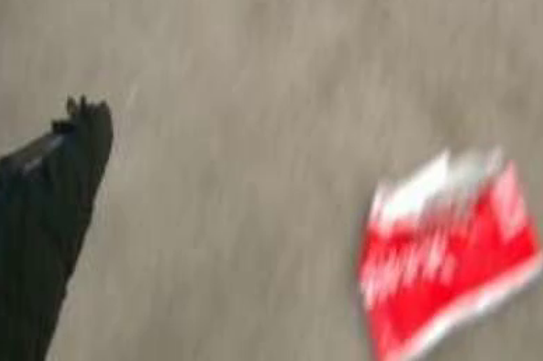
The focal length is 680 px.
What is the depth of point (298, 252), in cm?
50.8
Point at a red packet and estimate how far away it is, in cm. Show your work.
Position in the image: (447, 253)
Opposite edges: (361, 297), (523, 193)
Span in the image = sqrt((523 - 361)**2 + (297 - 193)**2) = 193 px
Real span ~ 15.7 cm
Distance = focal length * real span / span in the image = 680 * 15.7 / 193 = 55.3 cm
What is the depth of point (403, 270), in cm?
50.6
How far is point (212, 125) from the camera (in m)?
0.534
